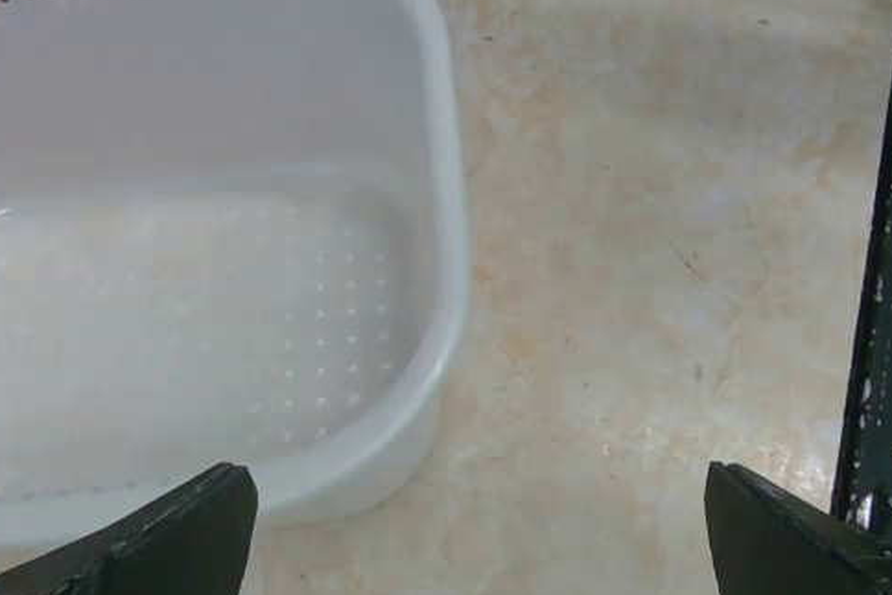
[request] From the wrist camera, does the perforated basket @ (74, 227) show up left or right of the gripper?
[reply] Left.
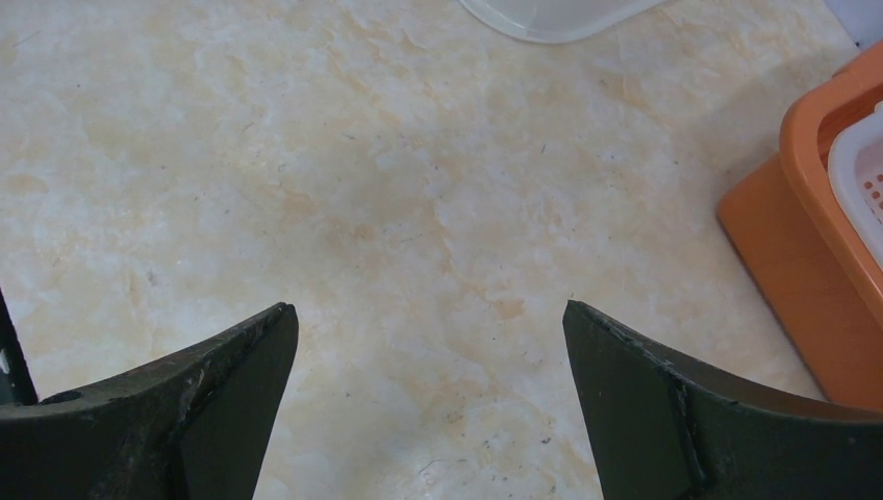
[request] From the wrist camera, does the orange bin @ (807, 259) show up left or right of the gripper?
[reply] Right.
